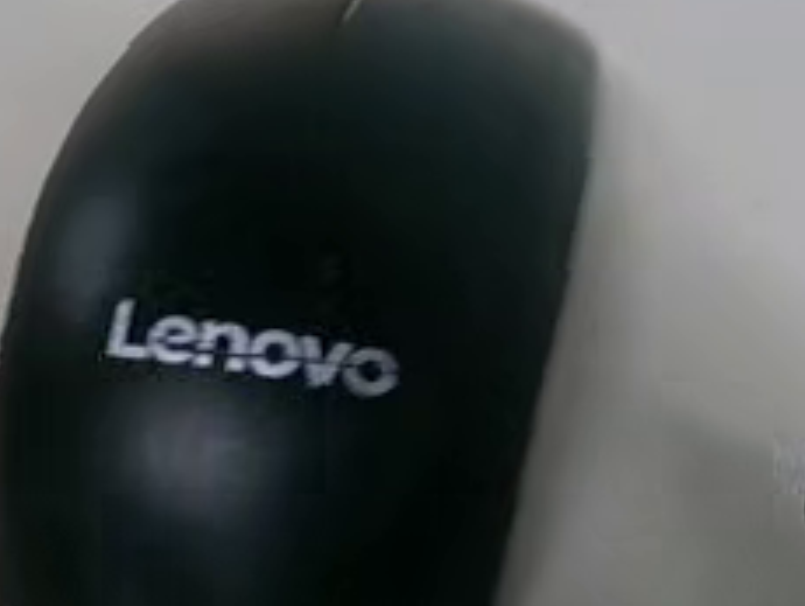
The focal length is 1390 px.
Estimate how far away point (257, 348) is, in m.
0.123
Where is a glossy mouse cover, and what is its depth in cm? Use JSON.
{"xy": [295, 264], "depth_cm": 12.7}
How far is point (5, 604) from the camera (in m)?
0.131
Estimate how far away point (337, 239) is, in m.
0.129
